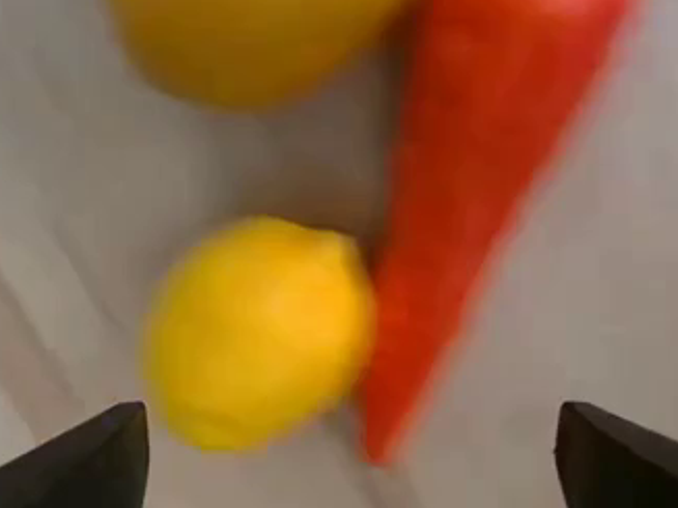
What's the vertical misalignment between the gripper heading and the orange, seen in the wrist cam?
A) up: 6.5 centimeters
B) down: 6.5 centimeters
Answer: A
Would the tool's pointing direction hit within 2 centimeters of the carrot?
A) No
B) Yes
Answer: A
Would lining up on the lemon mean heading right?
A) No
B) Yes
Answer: A
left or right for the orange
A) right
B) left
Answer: B
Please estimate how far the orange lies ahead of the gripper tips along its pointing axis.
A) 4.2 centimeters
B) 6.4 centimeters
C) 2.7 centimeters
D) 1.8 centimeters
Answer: A
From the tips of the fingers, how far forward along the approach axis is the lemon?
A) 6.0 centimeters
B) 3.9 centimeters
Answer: A
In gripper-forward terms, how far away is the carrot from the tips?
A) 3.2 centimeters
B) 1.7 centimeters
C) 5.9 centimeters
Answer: C
